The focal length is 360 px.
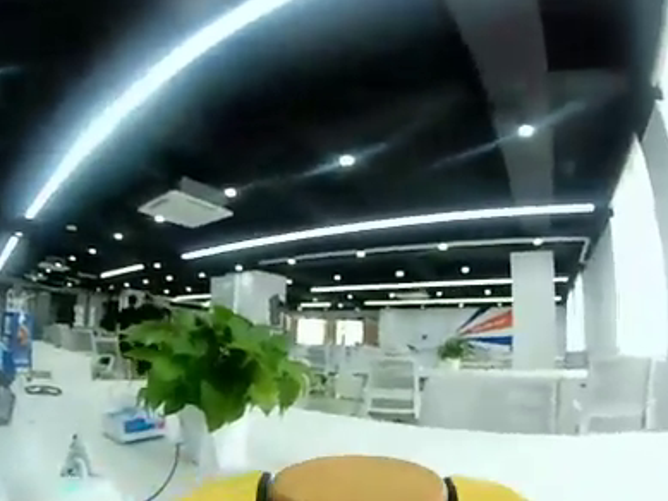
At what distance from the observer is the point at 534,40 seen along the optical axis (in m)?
1.814

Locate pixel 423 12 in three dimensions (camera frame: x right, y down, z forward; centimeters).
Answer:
(50.3, -148.4, 184.1)

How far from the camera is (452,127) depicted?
111.88 inches

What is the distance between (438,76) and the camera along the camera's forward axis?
234.0 cm

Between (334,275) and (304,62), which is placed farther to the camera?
(334,275)

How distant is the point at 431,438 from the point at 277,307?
4237 millimetres

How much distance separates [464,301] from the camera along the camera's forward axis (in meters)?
4.905

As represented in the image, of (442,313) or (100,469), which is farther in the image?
(442,313)

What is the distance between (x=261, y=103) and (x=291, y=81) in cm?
35.2

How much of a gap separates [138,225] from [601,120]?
5.557 m

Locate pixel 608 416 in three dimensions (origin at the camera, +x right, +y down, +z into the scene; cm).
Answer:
(153.0, 86.9, 144.0)

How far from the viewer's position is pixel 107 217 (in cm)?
440.3

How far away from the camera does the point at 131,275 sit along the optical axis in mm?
5264

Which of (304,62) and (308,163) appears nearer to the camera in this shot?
(304,62)

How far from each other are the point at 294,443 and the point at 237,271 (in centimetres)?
456.8

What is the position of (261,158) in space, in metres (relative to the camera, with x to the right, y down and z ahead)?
(-0.707, -0.911, 3.458)

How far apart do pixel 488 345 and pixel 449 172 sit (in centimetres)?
253.3

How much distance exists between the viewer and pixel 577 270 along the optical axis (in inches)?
201.49

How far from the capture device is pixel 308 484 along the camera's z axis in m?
0.083

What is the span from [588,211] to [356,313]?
11.172ft

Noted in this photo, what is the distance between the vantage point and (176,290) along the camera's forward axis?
5.218 metres

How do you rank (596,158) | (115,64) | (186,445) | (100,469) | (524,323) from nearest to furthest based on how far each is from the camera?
(100,469) → (186,445) → (115,64) → (596,158) → (524,323)

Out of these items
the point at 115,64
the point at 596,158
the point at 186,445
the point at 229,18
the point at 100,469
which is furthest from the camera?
the point at 596,158
